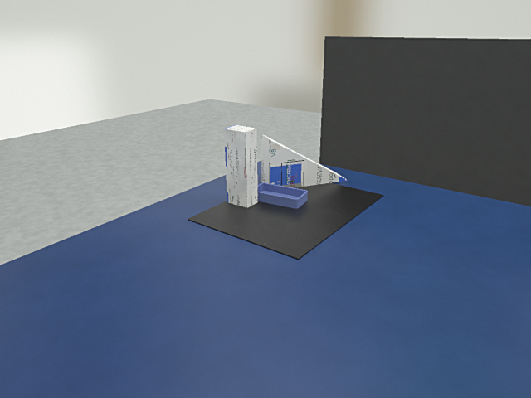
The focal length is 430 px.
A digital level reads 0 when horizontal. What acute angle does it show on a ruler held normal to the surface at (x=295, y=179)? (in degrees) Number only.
0
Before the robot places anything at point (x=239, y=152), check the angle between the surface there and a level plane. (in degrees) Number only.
90
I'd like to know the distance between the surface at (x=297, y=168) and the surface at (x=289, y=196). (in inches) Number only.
2.9
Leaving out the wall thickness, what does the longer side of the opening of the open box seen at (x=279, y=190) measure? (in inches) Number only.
3.7
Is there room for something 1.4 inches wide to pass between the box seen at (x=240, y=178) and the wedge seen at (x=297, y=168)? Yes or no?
Yes.
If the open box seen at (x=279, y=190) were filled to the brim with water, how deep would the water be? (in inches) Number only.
0.6
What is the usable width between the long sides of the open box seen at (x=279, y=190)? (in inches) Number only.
1.8
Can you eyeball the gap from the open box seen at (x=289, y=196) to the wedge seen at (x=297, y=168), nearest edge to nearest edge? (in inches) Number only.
0.3
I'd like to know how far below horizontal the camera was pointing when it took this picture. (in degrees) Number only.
22
